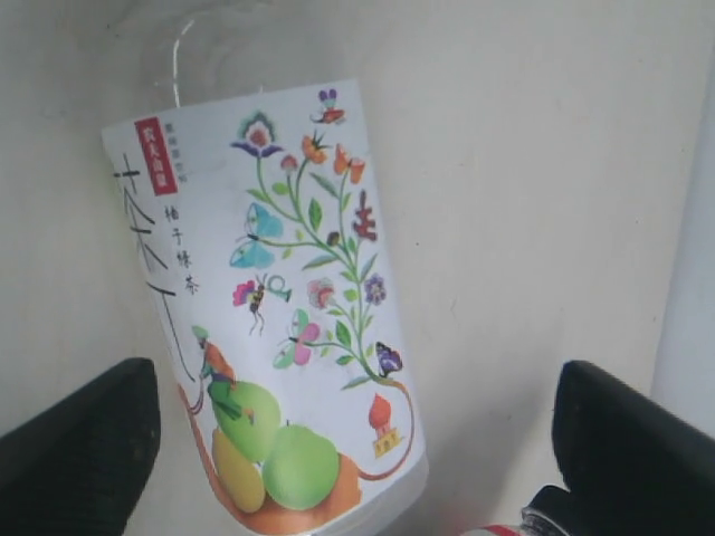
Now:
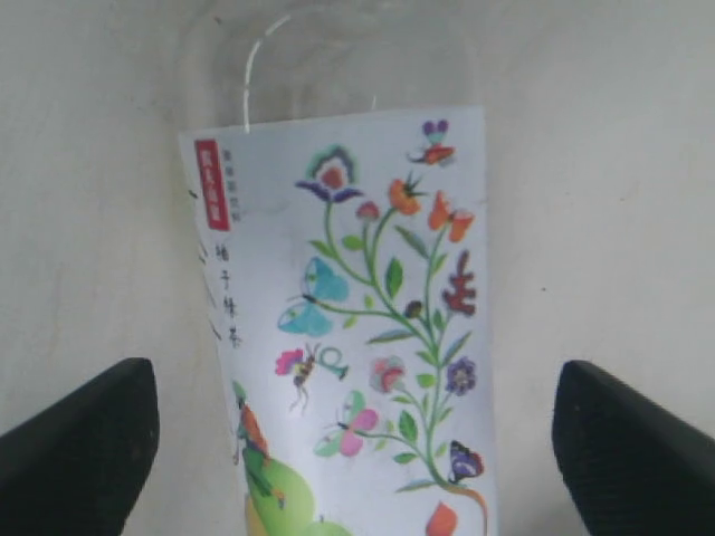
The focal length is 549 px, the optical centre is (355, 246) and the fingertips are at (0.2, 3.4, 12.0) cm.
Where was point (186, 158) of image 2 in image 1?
[113, 148]
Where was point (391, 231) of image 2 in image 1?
[308, 177]
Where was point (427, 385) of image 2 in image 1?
[352, 299]
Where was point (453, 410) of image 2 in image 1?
[373, 317]
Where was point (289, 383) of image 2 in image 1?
[246, 311]
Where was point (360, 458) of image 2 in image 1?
[310, 365]
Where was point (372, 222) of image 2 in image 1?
[293, 171]
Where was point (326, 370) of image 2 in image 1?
[275, 295]
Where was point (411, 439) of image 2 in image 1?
[347, 344]
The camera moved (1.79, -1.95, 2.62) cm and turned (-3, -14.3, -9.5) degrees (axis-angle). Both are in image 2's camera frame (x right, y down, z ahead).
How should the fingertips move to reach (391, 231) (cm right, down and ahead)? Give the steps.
In image 1: (308, 177)
Lens distortion: small
With the camera's turn undone = (308, 177) rotated by (3, 14.3, 9.5) degrees = (460, 151)
Disparity in y = 151 − 231 = -80 px
Pixels from centre = 151 − 246 = -95 px
Depth = (focal length × move down − pixels from centre × move ahead) ÷ disparity = (549 × (-1.95) − (-95) × 2.62) ÷ (-80) = (-1070.55 − (-248.9)) ÷ (-80) = -821.65 ÷ (-80) = 10.3 cm
Right of the camera = (x − centre x) × depth ÷ focal length = (391 − 355) × 10.3 ÷ 549 = 0.7 cm
Down from the camera = (y − centre y) × depth ÷ focal length = (231 − 246) × 10.3 ÷ 549 = -0.3 cm
From the fingertips = (right, down, depth) − fingertips = (0.7, -0.3, 10.3) − (0.2, 3.4, 12.0) = (0.5, -3.7, -1.7) cm
Between the fingers? no
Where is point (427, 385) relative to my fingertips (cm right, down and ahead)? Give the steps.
In image 1: (352, 299)
Lens distortion: small
With the camera's turn undone = (352, 299) rotated by (3, 14.3, 9.5) degrees = (484, 282)
Disparity in y = 282 − 385 = -103 px
Pixels from centre = 282 − 246 = 36 px
Depth = (focal length × move down − pixels from centre × move ahead) ÷ disparity = (549 × (-1.95) − 36 × 2.62) ÷ (-103) = (-1070.55 − 94.32) ÷ (-103) = -1164.87 ÷ (-103) = 11.3 cm
Right of the camera = (x − centre x) × depth ÷ focal length = (427 − 355) × 11.3 ÷ 549 = 1.5 cm
Down from the camera = (y − centre y) × depth ÷ focal length = (385 − 246) × 11.3 ÷ 549 = 2.9 cm
From the fingertips = (right, down, depth) − fingertips = (1.5, 2.9, 11.3) − (0.2, 3.4, 12.0) = (1.3, -0.5, -0.7) cm
Between the fingers? yes
